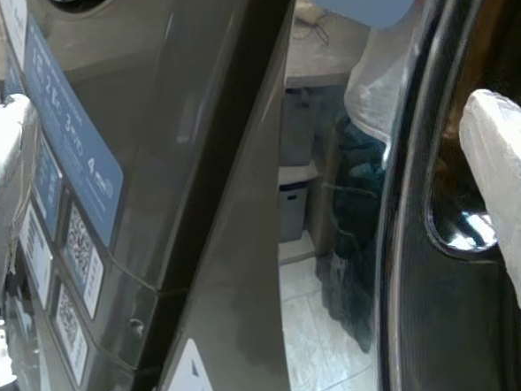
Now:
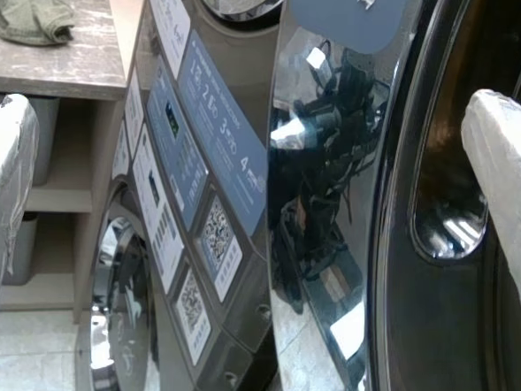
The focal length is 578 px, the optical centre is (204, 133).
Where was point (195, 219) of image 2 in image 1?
[58, 228]
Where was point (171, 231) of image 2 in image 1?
[39, 240]
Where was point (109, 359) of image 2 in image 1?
[12, 375]
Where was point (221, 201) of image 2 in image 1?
[78, 207]
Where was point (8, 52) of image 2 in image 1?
out of view
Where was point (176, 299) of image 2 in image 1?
[55, 314]
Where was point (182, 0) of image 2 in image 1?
out of view
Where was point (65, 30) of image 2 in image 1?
out of view
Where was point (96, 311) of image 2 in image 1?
out of view
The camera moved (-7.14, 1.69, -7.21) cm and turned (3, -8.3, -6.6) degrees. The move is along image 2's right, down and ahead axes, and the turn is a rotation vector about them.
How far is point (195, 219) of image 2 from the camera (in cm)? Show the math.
Match in image 1: (58, 228)
Lens distortion: small
Corrected for the turn = (58, 228) rotated by (-3, 8.3, 6.6) degrees = (132, 244)
Parallax in x = 132 − 195 = -63 px
Pixels from centre = 132 − 204 = -72 px
Depth = (focal length × move right − pixels from centre × move ahead) / parallax = (578 × (-7.14) − (-72) × (-7.21)) / (-63) = (-4126.92 − 519.12) / (-63) = -4646.04 / (-63) = 73.7 cm
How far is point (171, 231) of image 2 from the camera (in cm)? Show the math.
Match in image 1: (39, 240)
Lens distortion: small
Corrected for the turn = (39, 240) rotated by (-3, 8.3, 6.6) degrees = (113, 253)
Parallax in x = 113 − 171 = -58 px
Pixels from centre = 113 − 204 = -91 px
Depth = (focal length × move right − pixels from centre × move ahead) / parallax = (578 × (-7.14) − (-91) × (-7.21)) / (-58) = (-4126.92 − 656.11) / (-58) = -4783.03 / (-58) = 82.5 cm
